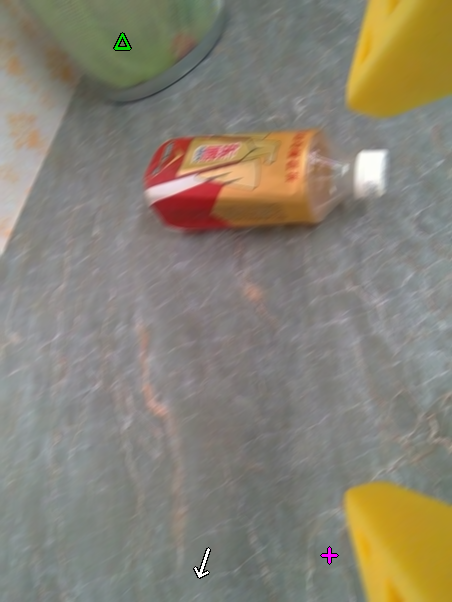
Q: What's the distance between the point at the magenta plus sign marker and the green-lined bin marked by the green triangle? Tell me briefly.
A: 52.3 cm
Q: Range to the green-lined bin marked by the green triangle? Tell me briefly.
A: Looks like 42.2 cm.
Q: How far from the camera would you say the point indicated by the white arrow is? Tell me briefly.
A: 21.7 cm or so.
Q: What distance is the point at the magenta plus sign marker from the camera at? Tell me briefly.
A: Looks like 19.6 cm.
